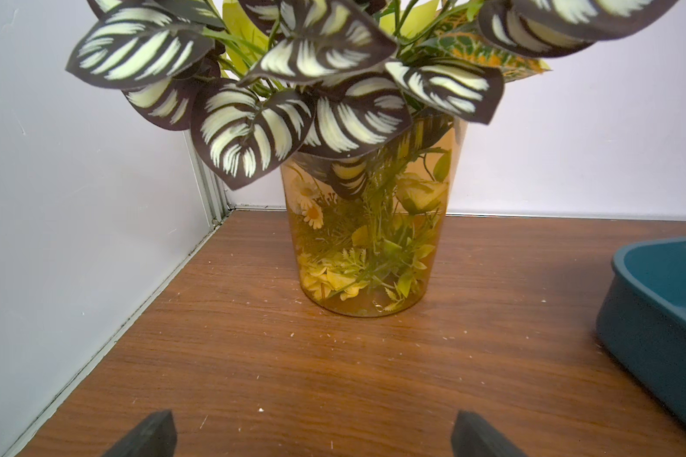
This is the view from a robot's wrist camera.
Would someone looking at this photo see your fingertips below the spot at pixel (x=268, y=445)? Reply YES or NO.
NO.
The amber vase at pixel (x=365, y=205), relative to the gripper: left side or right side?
Right.
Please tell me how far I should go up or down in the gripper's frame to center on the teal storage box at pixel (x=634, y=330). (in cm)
Down 5 centimetres.
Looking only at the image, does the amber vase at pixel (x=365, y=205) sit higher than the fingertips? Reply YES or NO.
YES.
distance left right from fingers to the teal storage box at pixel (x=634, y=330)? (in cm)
Right 23 centimetres.
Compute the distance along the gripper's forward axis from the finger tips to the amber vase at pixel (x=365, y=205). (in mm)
159 millimetres.
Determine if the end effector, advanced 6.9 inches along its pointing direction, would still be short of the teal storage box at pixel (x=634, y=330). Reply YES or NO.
NO.
